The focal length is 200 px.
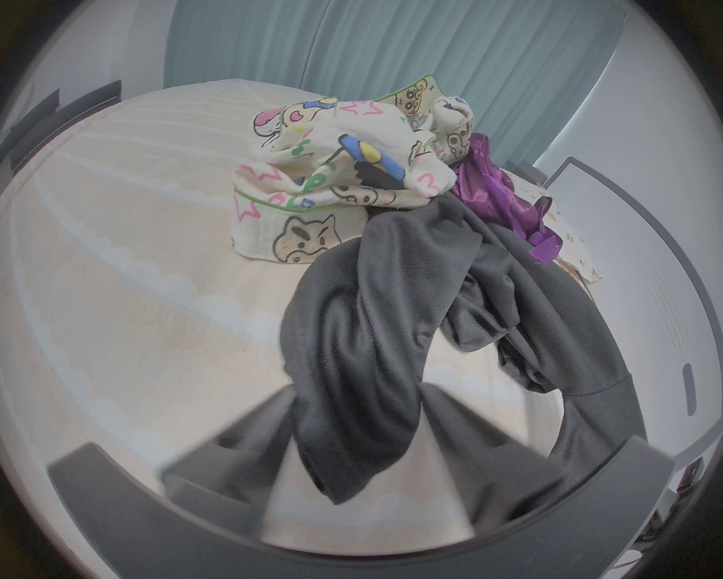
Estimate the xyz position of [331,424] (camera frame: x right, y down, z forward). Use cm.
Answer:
(-1.2, 5.8, 7.4)

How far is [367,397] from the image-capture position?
0.08m

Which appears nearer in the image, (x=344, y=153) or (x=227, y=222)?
(x=344, y=153)

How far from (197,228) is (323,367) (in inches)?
4.71

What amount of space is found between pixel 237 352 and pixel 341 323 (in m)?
0.05

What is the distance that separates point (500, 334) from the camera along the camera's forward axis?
12.0 centimetres

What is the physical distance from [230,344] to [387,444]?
0.287 ft

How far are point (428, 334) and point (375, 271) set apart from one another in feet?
0.15

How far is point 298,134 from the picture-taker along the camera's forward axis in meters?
0.08

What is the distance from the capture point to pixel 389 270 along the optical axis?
4.07 inches

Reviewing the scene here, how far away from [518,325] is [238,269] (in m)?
0.20

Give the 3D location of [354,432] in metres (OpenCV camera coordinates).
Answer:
(-0.003, 0.064, 0.076)

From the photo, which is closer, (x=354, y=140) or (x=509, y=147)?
(x=354, y=140)

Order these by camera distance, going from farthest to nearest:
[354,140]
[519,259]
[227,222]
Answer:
[519,259], [227,222], [354,140]

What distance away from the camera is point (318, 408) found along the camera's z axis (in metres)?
0.08

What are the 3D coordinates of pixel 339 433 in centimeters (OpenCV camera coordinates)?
(-0.9, 6.2, 7.3)

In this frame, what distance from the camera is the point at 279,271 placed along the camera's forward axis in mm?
108

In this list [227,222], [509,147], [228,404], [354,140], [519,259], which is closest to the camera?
[228,404]

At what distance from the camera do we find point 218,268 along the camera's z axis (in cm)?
9.5

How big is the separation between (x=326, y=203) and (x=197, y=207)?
0.10 metres

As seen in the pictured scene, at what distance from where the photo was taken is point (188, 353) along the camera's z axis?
0.227ft

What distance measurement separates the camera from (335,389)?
8.1 centimetres

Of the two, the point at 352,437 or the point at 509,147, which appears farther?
the point at 509,147
